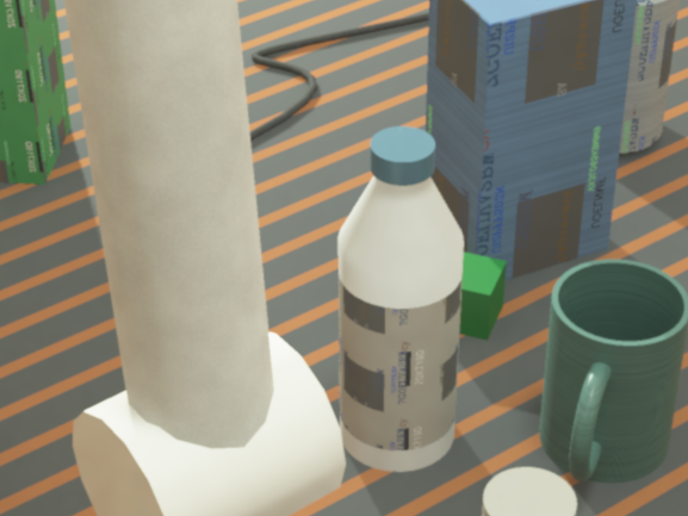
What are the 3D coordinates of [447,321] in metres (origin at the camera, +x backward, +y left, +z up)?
(-0.803, -0.050, -0.031)

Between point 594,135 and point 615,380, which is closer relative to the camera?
point 615,380

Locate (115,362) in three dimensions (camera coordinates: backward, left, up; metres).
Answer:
(-0.919, 0.127, -0.058)

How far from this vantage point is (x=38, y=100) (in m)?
1.028

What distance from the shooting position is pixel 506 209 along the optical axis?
0.941m

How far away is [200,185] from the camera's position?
0.528 meters

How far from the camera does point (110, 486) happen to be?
0.609 m

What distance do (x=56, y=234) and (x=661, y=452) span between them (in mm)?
394

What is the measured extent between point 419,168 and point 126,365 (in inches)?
8.77

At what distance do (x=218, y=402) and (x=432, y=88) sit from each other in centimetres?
41.0

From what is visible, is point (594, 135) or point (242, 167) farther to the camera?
point (594, 135)

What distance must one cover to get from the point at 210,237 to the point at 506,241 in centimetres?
43.9

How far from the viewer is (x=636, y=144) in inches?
42.08

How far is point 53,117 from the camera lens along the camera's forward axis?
106.3 centimetres

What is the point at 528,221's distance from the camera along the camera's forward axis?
3.133ft

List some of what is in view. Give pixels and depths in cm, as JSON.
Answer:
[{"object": "box", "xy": [528, 110], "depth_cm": 90.6}, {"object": "bottle", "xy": [400, 310], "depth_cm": 78.6}, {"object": "mug", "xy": [612, 370], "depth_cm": 79.9}]

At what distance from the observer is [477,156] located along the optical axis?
3.009 ft

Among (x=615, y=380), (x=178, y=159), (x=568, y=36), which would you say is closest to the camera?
(x=178, y=159)
